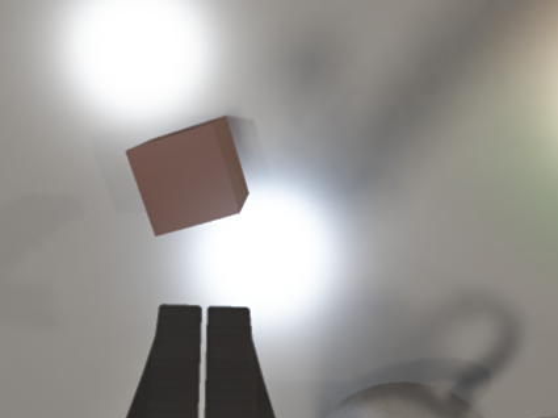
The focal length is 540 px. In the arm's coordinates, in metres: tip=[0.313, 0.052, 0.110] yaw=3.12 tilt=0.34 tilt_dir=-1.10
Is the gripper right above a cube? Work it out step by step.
Cube: pixel (189, 176)
Where the gripper would land: (248, 209)
Offset right in the image ~ -0.017 m
Offset up in the image ~ 0.018 m
Image right, in the arm's axes = (cos(yaw), sin(yaw)) = (cos(3.12), sin(3.12)) = (-1.000, 0.022)
Image up, in the arm's axes = (-sin(yaw), cos(yaw)) = (-0.022, -1.000)
Move = offset right * image right + offset up * image up = -0.017 * (-1.000, 0.022) + 0.018 * (-0.022, -1.000) = (0.017, -0.018) m
Goal = tip + move = (0.313, 0.052) + (0.017, -0.018) = (0.330, 0.034) m
Distance to move = sqrt(0.017**2 + (-0.018)**2) = 0.025 m
Lined up (within 0.02 m)? 0.025 >= 0.02, so no
